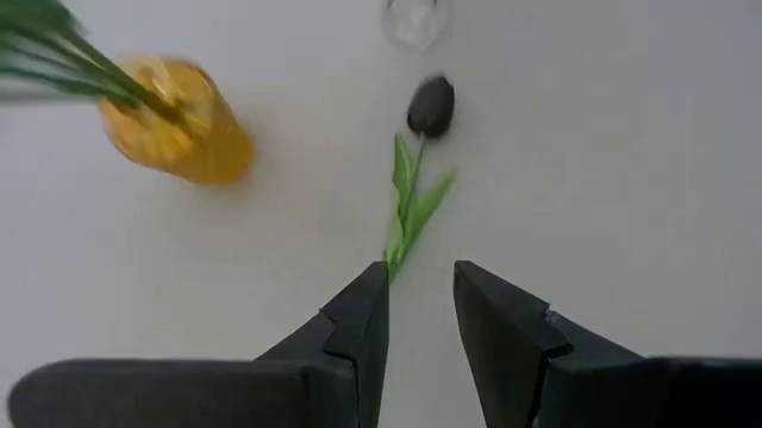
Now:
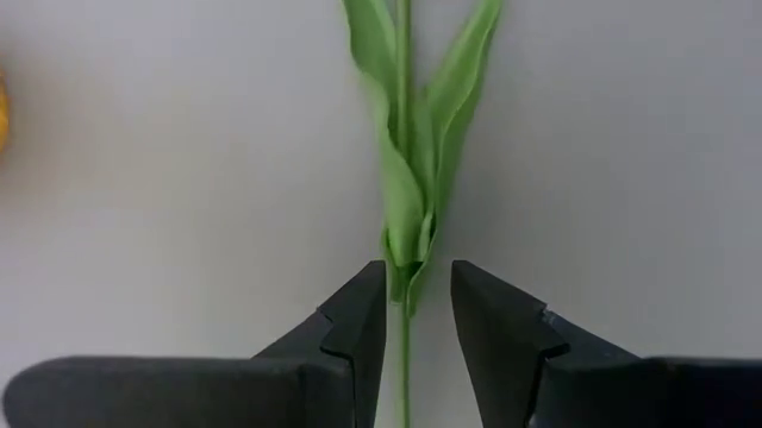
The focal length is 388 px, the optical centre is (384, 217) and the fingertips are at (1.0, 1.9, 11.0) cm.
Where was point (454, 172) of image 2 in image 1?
[417, 235]
